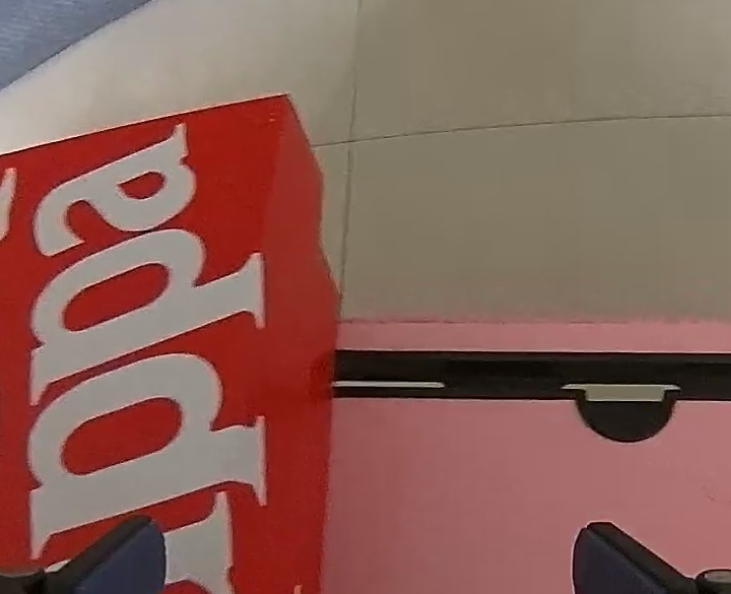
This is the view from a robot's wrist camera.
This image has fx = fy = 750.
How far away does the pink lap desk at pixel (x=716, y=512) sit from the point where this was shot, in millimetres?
270 millimetres
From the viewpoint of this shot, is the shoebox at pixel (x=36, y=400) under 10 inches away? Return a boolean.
true
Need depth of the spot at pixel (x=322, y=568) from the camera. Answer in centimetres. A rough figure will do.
29 centimetres
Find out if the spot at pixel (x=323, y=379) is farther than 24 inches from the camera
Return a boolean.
false
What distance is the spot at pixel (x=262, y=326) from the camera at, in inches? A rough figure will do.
8 inches
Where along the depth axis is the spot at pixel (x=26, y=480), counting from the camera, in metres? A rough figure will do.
0.20 metres
